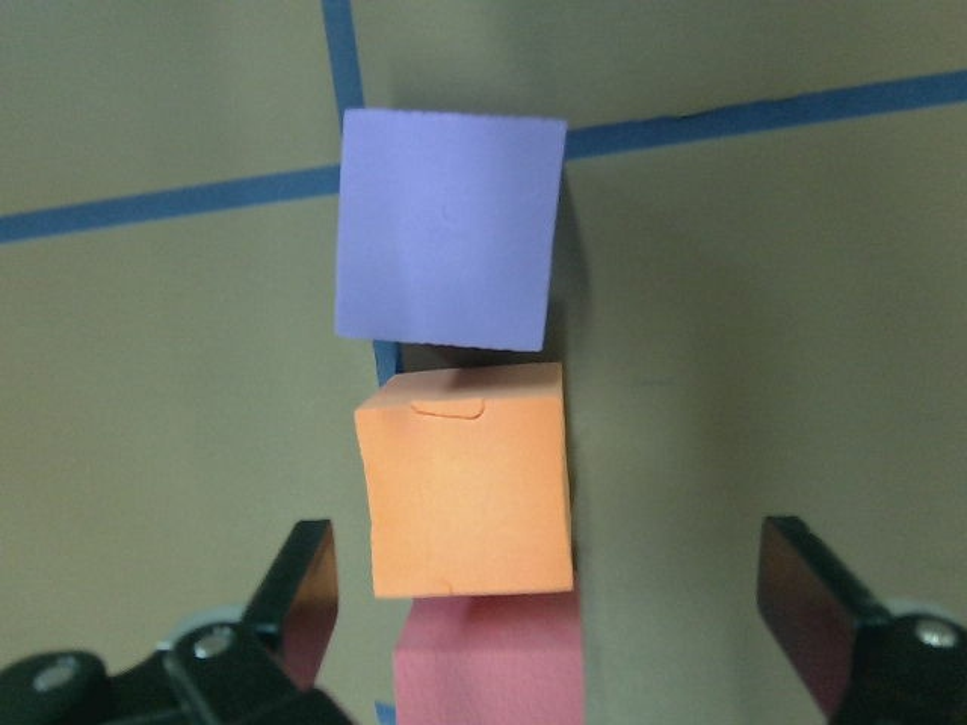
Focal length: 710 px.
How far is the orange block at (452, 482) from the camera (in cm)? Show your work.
Actual span ≈ 5.6 cm
Opposite edges: (367, 488), (568, 476)
Span in pixels = sqrt((568 - 367)^2 + (488 - 476)^2) = 201 px
Depth = focal length * actual span / span in pixels = 710 * 5.6 / 201 = 19.8 cm
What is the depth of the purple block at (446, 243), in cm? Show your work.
Actual span ≈ 5.7 cm
Opposite edges: (439, 343), (456, 114)
Span in pixels = sqrt((456 - 439)^2 + (343 - 114)^2) = 230 px
Depth = focal length * actual span / span in pixels = 710 * 5.7 / 230 = 17.6 cm
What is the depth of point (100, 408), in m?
0.265
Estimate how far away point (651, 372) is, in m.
0.244
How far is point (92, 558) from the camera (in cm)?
27.7
